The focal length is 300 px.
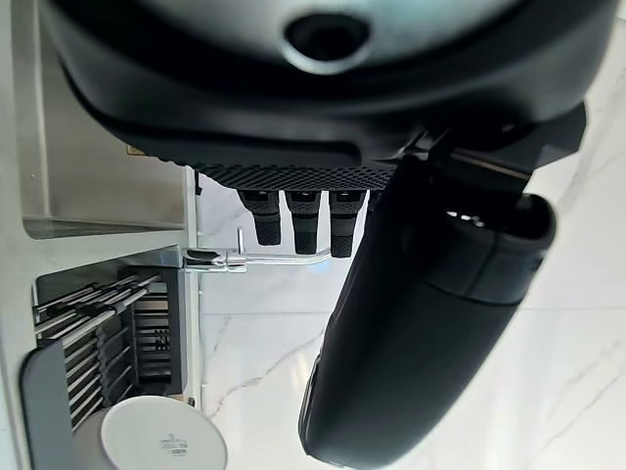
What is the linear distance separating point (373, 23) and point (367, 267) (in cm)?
4.6

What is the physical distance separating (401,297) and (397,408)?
1.27 inches

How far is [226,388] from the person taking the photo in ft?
2.102

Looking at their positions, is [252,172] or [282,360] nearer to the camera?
[252,172]

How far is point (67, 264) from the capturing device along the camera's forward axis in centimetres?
17.9

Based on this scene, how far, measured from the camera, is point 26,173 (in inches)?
16.07

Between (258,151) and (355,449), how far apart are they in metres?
0.086

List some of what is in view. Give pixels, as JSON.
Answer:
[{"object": "white dish", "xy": [164, 446]}]

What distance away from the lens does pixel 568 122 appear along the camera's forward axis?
0.056 m

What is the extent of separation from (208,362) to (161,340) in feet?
0.610

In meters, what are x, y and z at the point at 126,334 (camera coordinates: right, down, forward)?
(-0.294, 0.130, 0.439)

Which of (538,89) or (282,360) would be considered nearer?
(538,89)

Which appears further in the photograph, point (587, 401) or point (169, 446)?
point (587, 401)

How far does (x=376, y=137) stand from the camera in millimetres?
62

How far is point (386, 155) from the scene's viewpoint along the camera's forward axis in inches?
2.66

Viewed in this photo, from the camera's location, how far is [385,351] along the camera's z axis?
7.1 cm

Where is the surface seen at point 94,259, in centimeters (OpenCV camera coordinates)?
(-15.8, 1.0, 20.4)

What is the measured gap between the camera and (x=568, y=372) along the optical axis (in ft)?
2.170
